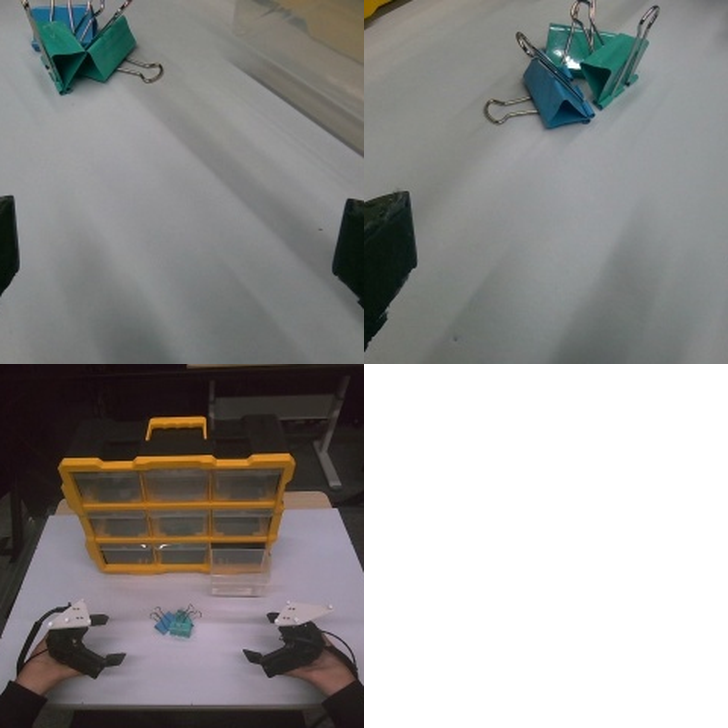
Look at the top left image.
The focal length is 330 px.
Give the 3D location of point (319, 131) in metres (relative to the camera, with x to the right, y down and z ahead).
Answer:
(0.071, -0.027, 0.182)

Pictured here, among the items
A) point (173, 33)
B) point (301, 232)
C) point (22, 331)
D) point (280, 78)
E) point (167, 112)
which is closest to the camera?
point (22, 331)

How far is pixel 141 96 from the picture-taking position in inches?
7.59

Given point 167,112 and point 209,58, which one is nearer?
point 167,112

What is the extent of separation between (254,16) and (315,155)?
0.431ft

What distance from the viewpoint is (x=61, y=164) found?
16.1 centimetres

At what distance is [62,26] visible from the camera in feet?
0.629

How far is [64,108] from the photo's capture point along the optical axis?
0.606 ft

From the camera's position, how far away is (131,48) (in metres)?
0.212

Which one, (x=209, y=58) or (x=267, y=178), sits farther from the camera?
(x=209, y=58)

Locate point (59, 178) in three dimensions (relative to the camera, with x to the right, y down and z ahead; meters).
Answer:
(-0.060, -0.002, 0.157)

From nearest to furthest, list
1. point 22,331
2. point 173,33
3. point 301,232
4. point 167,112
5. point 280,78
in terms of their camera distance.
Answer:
1. point 22,331
2. point 301,232
3. point 167,112
4. point 280,78
5. point 173,33

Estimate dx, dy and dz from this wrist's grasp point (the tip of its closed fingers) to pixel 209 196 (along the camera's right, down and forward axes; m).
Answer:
(0.017, 0.000, 0.042)

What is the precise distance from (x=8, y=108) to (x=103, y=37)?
0.070 m

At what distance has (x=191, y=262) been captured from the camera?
13.6 cm

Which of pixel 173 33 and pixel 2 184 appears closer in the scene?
pixel 2 184

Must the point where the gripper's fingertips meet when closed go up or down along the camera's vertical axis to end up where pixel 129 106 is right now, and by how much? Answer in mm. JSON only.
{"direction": "up", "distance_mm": 50}

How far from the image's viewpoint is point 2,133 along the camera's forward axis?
6.75 inches

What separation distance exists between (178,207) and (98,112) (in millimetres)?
76

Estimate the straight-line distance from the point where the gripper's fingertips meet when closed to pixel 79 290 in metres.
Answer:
0.052

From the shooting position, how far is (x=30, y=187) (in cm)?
15.3

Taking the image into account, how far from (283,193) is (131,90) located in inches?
4.11

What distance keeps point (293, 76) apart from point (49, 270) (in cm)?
17.4

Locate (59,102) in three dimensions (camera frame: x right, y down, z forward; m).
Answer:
(-0.072, -0.047, 0.187)

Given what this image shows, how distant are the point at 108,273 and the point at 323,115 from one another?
141mm

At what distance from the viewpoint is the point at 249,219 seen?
5.86 inches

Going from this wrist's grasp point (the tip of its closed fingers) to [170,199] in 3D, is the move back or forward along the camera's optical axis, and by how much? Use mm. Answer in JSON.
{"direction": "forward", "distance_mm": 40}
